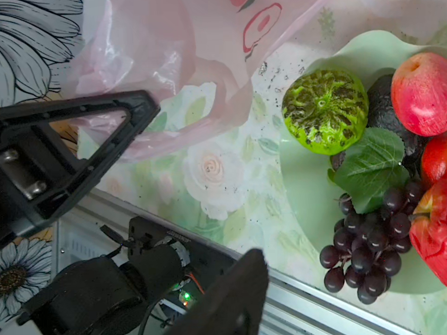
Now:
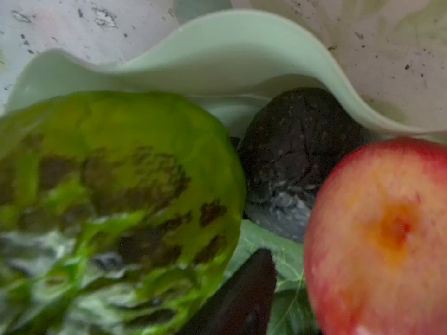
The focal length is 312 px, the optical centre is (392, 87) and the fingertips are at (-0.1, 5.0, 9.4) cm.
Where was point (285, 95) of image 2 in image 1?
[380, 76]
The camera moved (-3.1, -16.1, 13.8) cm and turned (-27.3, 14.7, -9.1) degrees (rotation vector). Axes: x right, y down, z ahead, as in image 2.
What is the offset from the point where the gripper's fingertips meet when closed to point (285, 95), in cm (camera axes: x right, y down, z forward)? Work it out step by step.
Match in image 1: (380, 76)
Lens distortion: small
With the camera's turn undone = (380, 76) rotated by (27.3, -14.7, 9.1) degrees = (304, -103)
Disparity in y = -103 − 95 = -198 px
Pixels from centre = -103 − 87 = -190 px
Depth = (focal length × move down − pixels from centre × move ahead) / disparity = (312 × (-16.1) − (-190) × 13.8) / (-198) = (-5023.2 − (-2622)) / (-198) = -2401.2 / (-198) = 12.1 cm
Right of the camera = (x − centre x) × depth / focal length = (285 − 392) × 12.1 / 312 = -4.1 cm
Down from the camera = (y − centre y) × depth / focal length = (95 − 87) × 12.1 / 312 = 0.3 cm
Offset = (right, down, depth) − fingertips = (-4.1, 0.3, 12.1) − (-0.1, 5.0, 9.4) = (-4.0, -4.7, 2.7) cm
Between the fingers? no
